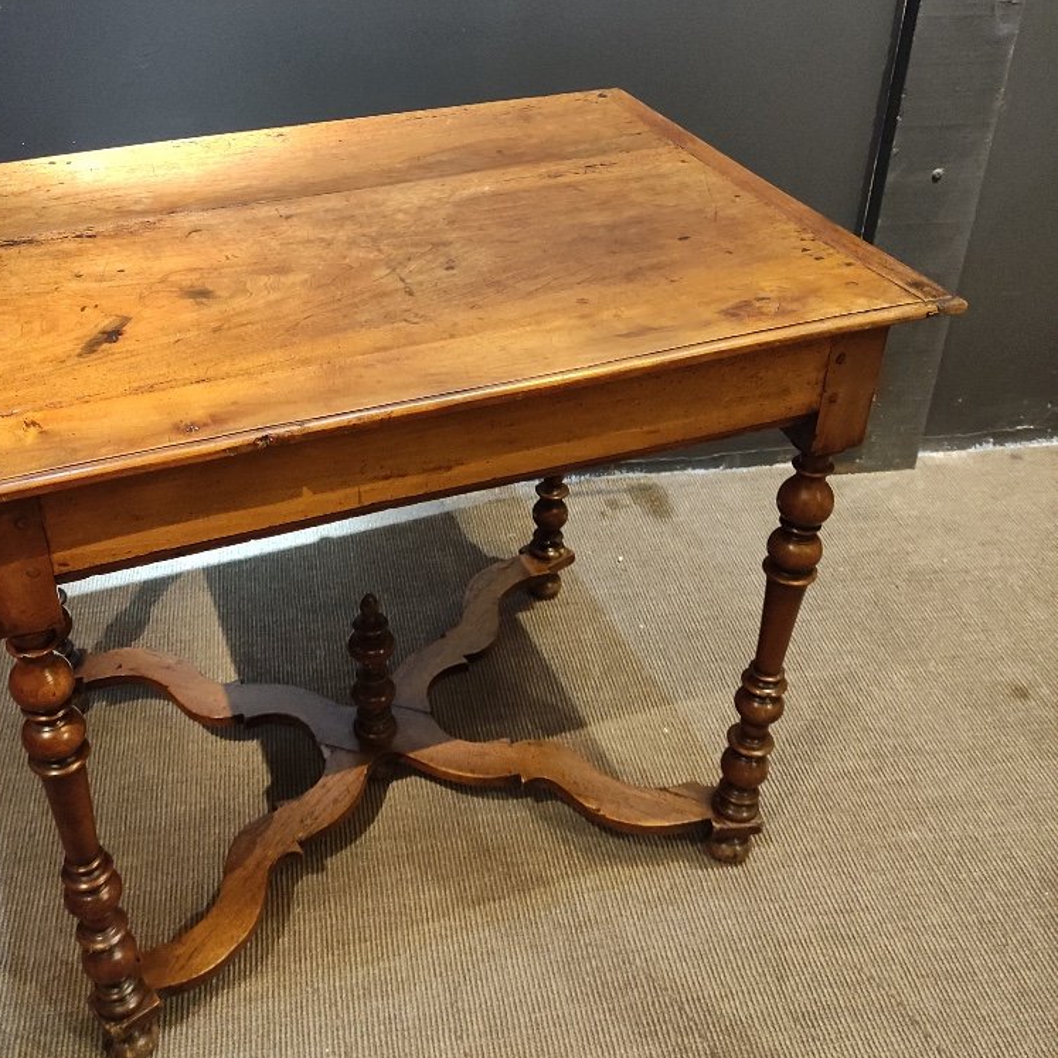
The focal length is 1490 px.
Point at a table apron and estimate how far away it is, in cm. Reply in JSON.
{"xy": [427, 458], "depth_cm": 134.5}
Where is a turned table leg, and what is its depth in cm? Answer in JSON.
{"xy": [81, 842], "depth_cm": 143.4}
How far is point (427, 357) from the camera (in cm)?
132.6
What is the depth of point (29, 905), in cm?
172.9
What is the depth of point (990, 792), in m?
1.87
